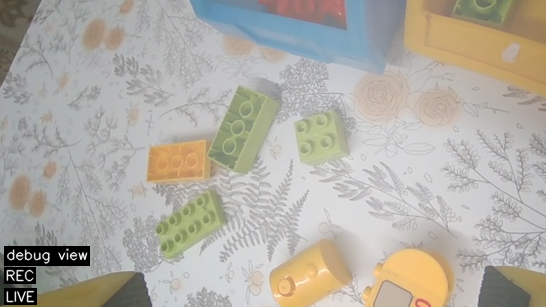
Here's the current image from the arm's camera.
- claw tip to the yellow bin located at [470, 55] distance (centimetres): 19.1
